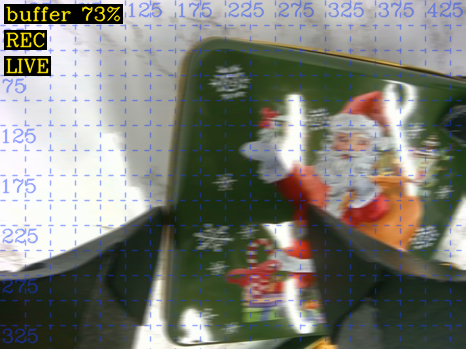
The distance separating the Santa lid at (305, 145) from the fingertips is 4.9 centimetres.
